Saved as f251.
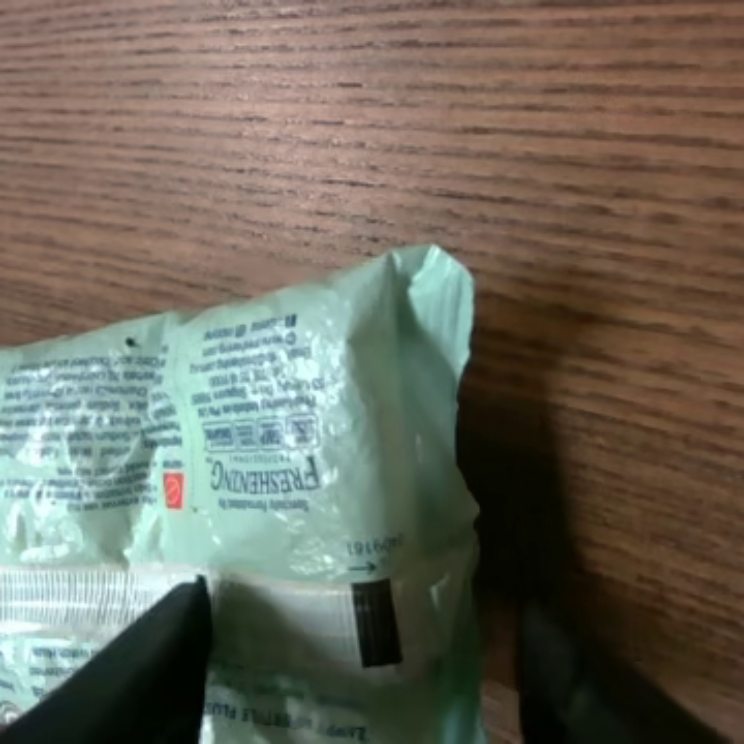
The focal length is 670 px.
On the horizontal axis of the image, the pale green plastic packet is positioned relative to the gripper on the left.
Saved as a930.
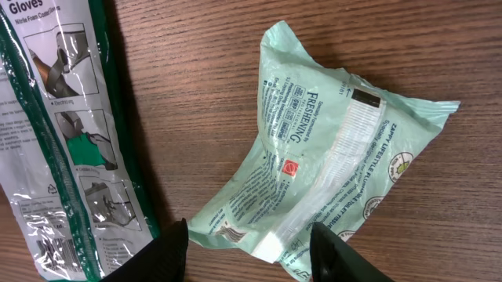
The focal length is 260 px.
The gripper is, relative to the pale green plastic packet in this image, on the left.
